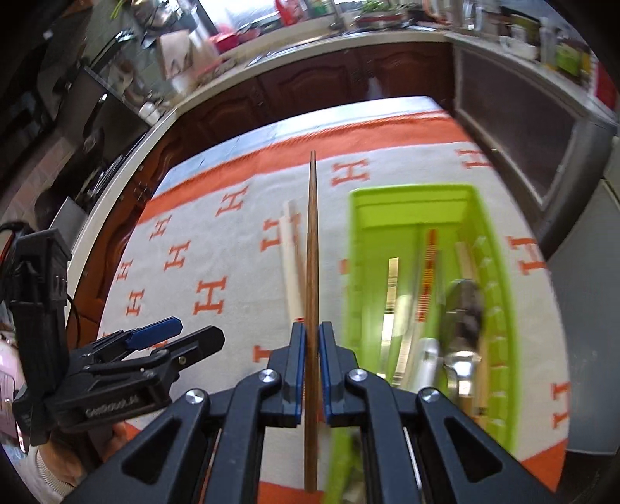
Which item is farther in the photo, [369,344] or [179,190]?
[179,190]

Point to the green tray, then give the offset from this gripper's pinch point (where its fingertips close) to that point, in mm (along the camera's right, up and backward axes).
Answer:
[411, 198], offset (88, 98, -61)

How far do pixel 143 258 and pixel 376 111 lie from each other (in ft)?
1.639

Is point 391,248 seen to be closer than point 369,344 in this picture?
No

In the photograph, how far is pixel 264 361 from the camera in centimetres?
19.5

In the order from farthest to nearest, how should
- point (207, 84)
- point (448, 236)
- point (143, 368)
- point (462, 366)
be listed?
1. point (207, 84)
2. point (448, 236)
3. point (462, 366)
4. point (143, 368)

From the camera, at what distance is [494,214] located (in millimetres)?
190

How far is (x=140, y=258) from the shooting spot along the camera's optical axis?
353 millimetres

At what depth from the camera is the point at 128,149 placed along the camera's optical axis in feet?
1.955

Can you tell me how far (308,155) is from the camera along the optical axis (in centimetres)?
32.7

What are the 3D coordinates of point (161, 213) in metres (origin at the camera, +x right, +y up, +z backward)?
(-0.300, 0.108, -0.401)

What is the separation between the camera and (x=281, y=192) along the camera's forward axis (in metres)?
0.300

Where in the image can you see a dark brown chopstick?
[311,240]

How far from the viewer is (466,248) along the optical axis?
0.180m

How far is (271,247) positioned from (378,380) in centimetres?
20.4

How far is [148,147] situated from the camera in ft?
1.810

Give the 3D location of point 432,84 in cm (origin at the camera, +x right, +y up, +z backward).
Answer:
(46.5, 70.1, -61.5)

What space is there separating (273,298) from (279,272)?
2.8 cm

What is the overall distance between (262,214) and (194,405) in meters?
0.257
